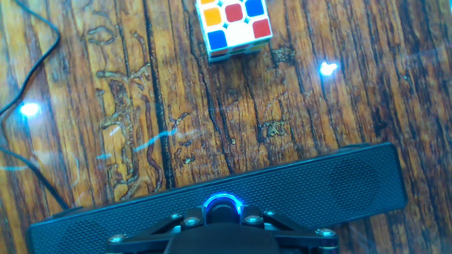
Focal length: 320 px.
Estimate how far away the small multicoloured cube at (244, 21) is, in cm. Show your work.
Real size ≈ 5.6 cm
Edges: (203, 31), (268, 16)
Apparent size = sqrt((268 - 203)^2 + (31 - 16)^2) = 67 px
Distance = focal length * real size / apparent size = 320 * 5.6 / 67 = 26.7 cm
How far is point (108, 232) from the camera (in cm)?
26.3
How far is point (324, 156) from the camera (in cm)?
28.1
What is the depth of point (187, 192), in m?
0.264
